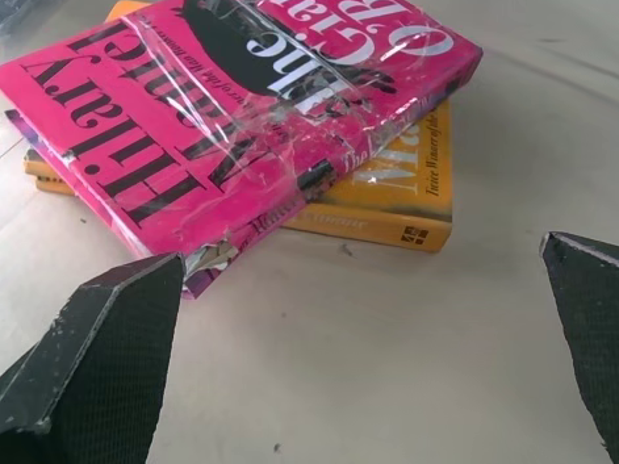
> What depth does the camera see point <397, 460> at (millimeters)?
Point <397, 460> sits about 193 millimeters away.
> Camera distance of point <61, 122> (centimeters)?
Point <61, 122> sits about 21.8 centimeters away.
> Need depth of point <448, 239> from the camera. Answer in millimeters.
Close to 259 millimeters.
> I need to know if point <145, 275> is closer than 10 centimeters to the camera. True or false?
true
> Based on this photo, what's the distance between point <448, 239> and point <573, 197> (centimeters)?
I get 8.7 centimeters.
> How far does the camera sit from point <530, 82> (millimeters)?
Looks like 352 millimeters.
